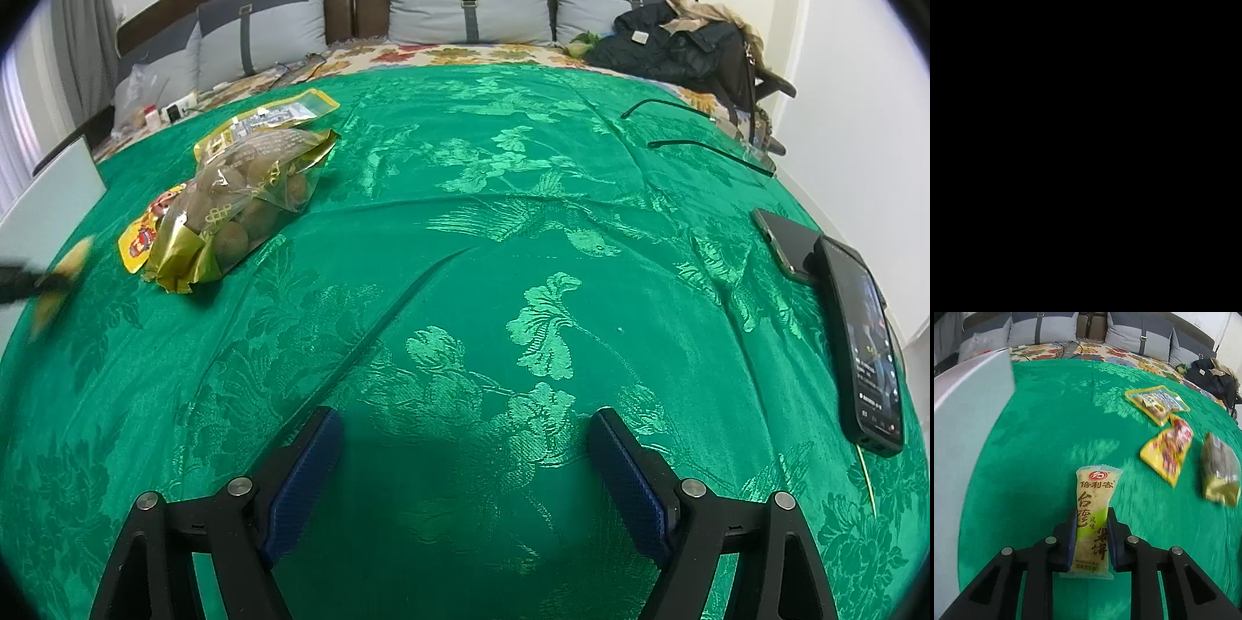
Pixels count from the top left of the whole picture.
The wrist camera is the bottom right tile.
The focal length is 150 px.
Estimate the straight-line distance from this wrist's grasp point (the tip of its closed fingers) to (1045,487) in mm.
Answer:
57

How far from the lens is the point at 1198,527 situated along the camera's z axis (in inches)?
5.55

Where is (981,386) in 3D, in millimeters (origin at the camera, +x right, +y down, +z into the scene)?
(-142, -109, 133)

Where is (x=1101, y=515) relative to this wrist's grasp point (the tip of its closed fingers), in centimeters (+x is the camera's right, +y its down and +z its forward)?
(0.8, -0.5, -2.2)

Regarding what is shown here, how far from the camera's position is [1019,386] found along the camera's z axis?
262 mm

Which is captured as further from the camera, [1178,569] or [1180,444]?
[1180,444]

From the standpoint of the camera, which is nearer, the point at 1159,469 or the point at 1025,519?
the point at 1025,519

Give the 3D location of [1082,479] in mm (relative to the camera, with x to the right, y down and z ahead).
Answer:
(-5, 12, 127)

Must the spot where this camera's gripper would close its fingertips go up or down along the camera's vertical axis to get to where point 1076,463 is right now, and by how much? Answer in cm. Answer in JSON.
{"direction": "up", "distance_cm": 4.6}

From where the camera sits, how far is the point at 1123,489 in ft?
0.528

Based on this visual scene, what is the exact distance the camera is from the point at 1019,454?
0.559 feet

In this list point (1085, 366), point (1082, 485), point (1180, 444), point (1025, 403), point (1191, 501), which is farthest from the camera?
point (1085, 366)

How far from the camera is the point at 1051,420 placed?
8.16 inches

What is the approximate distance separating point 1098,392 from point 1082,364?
0.564ft

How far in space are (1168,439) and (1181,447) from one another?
0.027 meters

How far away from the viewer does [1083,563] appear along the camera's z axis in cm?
8.7

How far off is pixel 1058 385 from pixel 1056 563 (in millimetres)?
306

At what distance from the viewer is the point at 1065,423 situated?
8.12 inches

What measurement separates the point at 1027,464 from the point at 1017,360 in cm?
74.7

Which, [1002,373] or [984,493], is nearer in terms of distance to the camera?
[984,493]

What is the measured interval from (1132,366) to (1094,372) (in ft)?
1.515

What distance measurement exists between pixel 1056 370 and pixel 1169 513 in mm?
391

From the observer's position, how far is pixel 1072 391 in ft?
0.842

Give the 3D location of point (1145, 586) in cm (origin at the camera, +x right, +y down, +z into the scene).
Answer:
(2.2, 4.7, 3.9)

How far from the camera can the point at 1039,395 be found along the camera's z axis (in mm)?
242

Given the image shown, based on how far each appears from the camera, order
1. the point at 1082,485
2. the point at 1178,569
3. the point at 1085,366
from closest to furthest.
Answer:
the point at 1178,569, the point at 1082,485, the point at 1085,366

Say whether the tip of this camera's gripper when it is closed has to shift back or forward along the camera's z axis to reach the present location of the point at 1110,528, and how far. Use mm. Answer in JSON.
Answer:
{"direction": "back", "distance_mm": 41}
